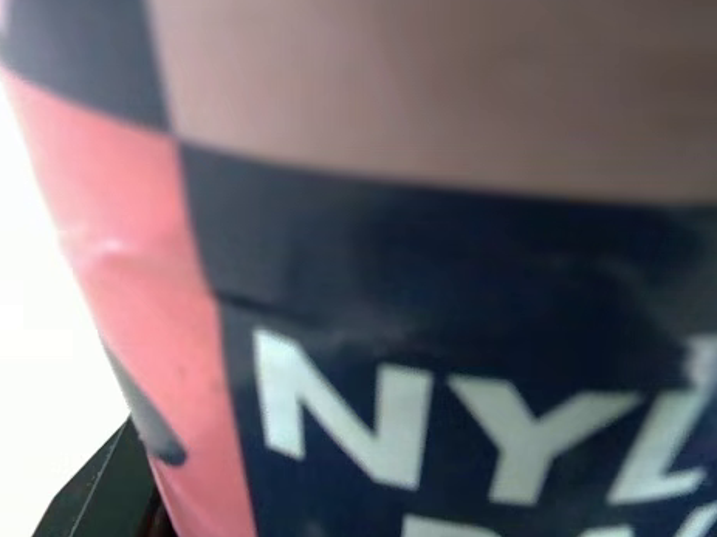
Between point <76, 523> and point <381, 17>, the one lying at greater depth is point <76, 523>.
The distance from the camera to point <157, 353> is 2 inches.
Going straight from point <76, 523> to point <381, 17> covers 2 inches.
